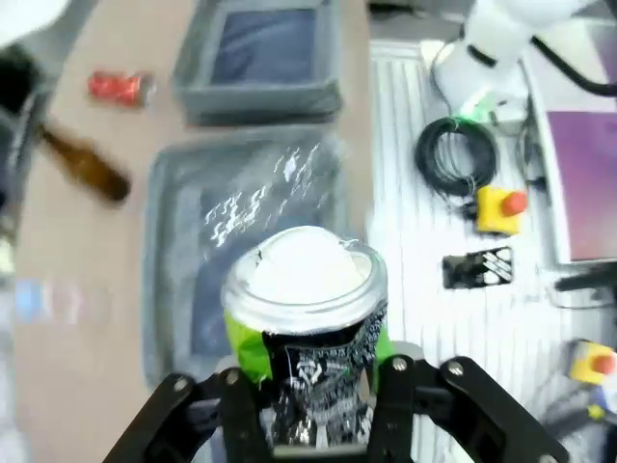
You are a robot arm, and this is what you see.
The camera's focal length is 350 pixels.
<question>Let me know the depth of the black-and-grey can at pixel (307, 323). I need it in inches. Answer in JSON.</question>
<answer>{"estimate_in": 3.9}</answer>
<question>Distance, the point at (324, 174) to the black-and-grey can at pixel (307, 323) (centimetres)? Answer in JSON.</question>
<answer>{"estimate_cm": 27.2}</answer>
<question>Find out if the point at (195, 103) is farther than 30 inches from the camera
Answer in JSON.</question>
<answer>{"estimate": false}</answer>
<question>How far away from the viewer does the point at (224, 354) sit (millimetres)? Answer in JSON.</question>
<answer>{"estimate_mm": 413}</answer>
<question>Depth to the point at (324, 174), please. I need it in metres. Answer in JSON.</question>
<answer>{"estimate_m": 0.354}</answer>
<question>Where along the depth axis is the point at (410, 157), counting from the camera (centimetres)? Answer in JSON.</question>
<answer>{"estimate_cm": 61.9}</answer>
